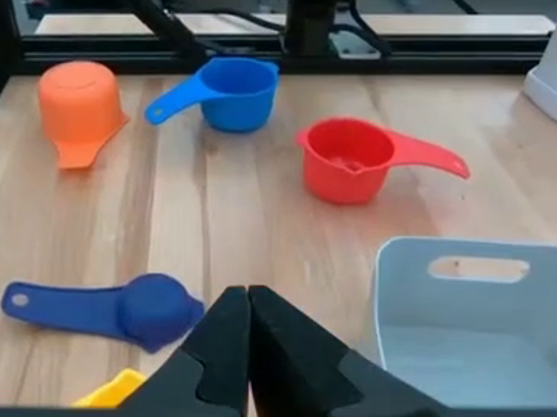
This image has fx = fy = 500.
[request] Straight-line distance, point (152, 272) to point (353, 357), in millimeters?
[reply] approx 301 mm
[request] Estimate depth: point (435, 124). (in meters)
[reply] That's 0.543 m.
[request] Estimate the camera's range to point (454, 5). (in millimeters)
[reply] 3068 mm or so.
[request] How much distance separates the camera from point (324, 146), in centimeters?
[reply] Approximately 44.5 cm.
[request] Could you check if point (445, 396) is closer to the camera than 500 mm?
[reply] Yes.
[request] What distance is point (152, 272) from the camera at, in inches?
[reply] It's about 14.0 in away.
